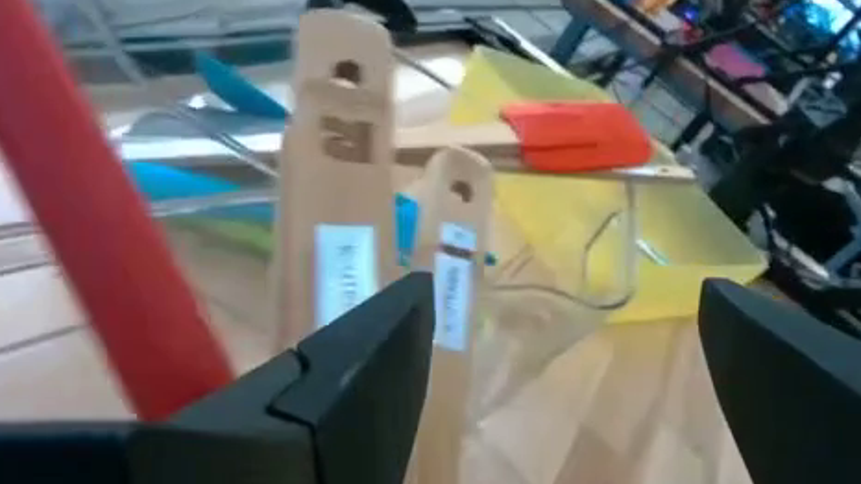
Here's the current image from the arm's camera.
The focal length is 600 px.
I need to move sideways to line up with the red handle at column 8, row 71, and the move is 12 centimeters left.
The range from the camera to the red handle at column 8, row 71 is 13 centimeters.
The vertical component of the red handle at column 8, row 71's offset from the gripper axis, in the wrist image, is 4 centimeters up.
